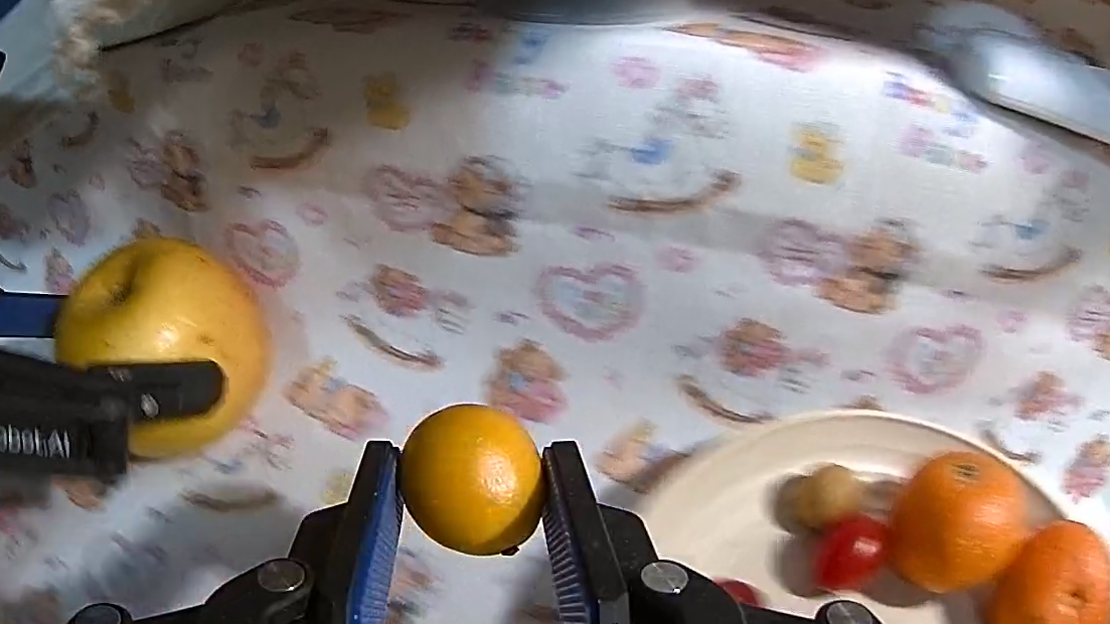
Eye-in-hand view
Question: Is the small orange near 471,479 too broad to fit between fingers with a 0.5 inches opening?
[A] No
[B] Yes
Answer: B

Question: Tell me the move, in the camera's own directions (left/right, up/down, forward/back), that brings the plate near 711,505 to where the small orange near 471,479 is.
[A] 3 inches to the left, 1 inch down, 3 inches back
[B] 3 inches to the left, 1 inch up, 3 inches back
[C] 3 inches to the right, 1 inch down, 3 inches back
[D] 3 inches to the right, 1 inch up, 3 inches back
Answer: B

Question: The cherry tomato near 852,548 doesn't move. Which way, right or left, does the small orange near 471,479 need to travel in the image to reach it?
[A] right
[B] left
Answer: A

